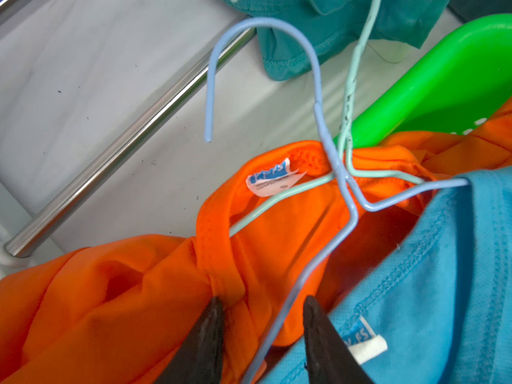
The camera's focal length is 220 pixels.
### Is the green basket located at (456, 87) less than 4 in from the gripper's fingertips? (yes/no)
No

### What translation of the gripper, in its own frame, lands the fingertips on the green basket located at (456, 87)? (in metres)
0.130 m right, 0.079 m up, 0.096 m forward

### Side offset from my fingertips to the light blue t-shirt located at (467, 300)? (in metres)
0.104 m right

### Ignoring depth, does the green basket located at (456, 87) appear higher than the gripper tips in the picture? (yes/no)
Yes

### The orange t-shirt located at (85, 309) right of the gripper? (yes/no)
No

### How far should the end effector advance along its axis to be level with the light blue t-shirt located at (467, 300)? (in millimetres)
Roughly 11 mm

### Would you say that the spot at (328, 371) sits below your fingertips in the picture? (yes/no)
Yes

